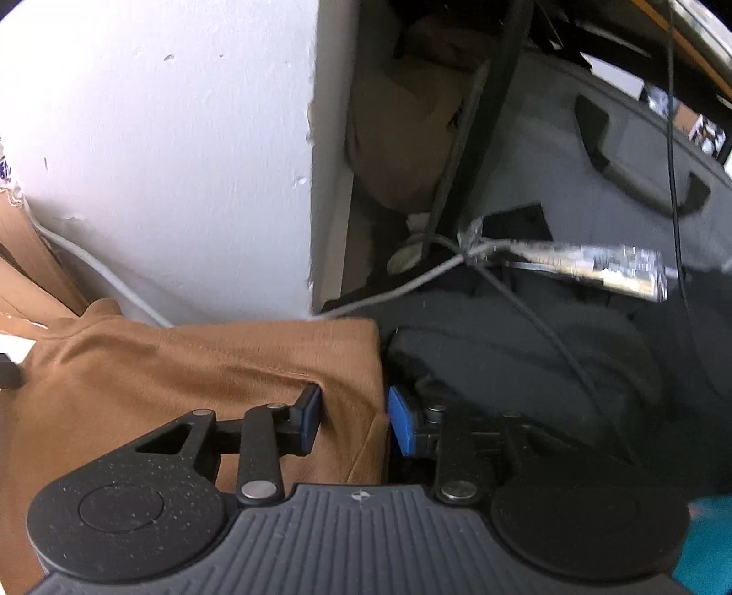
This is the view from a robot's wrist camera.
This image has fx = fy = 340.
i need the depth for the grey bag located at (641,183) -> Roughly 0.235 m from the viewpoint.
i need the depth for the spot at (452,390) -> Roughly 0.139 m from the viewpoint.
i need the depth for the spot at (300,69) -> Roughly 0.112 m from the viewpoint.
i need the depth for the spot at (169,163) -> Roughly 0.142 m from the viewpoint.
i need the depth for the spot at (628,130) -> Roughly 0.224 m from the viewpoint.
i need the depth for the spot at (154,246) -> Roughly 0.186 m from the viewpoint.
